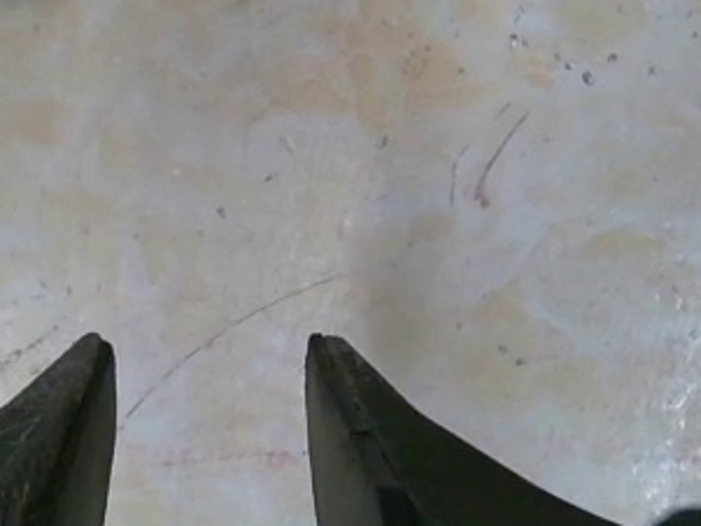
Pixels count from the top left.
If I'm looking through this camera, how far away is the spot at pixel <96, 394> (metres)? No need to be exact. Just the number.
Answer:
0.12
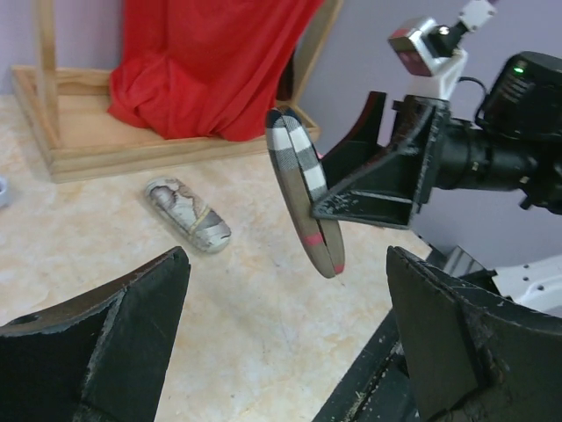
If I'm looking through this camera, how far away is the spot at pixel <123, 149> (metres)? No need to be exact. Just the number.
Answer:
0.52
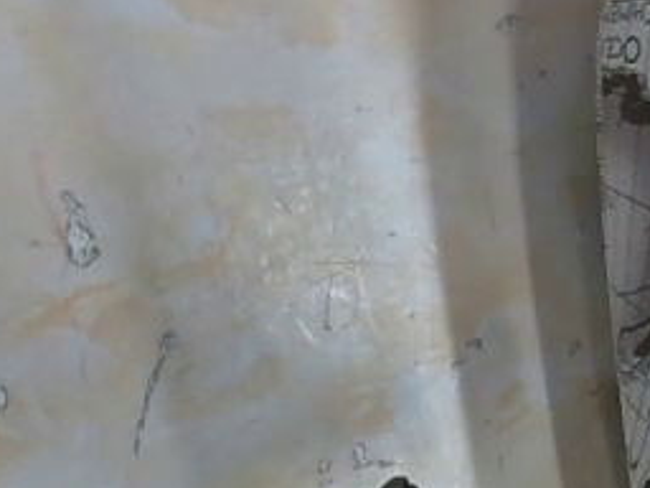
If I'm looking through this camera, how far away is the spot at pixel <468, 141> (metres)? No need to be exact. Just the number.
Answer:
0.17
